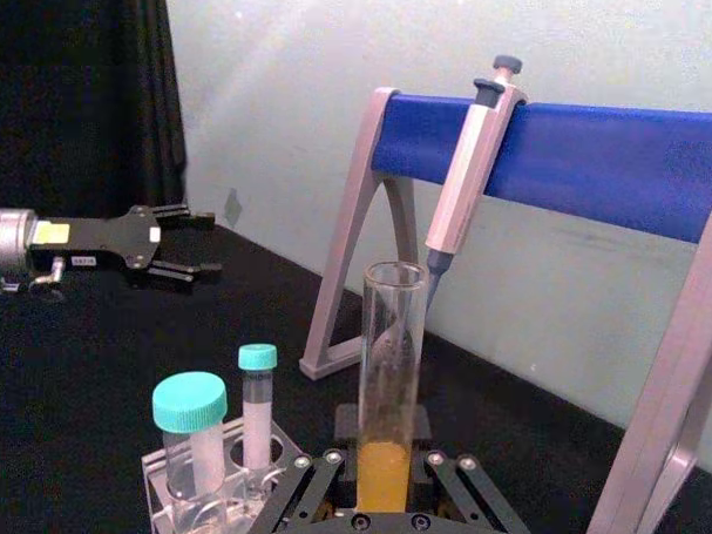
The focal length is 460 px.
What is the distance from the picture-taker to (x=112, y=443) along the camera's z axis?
1.170 ft

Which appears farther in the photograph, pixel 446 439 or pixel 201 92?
pixel 201 92

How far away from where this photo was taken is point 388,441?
0.130 meters

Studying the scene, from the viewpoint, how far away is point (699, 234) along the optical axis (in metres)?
0.238

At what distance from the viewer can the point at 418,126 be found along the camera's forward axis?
0.379 m

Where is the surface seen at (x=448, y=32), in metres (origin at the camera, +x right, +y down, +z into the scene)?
(0.094, -0.238, 0.468)

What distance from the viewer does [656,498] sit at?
317 mm

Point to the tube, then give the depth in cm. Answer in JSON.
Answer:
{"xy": [388, 356], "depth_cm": 12.0}

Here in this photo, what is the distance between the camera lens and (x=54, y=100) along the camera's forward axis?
2.772 feet

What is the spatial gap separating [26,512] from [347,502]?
282mm

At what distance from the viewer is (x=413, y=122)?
15.09 inches

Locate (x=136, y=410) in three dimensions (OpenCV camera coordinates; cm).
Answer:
(-18.9, 12.3, 39.5)

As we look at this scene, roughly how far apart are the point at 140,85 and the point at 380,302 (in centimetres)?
97.7

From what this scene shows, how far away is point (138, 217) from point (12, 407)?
0.192 m

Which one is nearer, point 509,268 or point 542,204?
point 542,204

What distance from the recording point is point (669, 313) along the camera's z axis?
0.371 meters

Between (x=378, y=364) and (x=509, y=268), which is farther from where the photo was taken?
(x=509, y=268)

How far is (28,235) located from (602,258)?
48.1 cm
